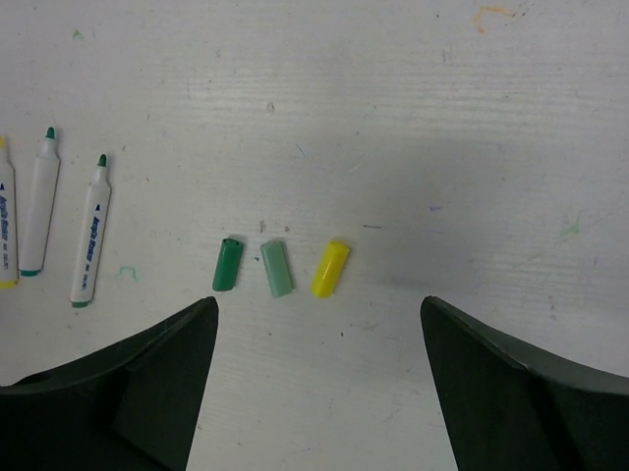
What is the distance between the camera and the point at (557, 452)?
65 millimetres
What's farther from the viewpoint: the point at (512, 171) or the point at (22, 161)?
the point at (22, 161)
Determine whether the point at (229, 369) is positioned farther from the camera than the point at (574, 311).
yes
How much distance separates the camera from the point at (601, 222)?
173 millimetres
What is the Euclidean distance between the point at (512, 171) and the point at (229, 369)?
204 millimetres
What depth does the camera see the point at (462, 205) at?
188 millimetres
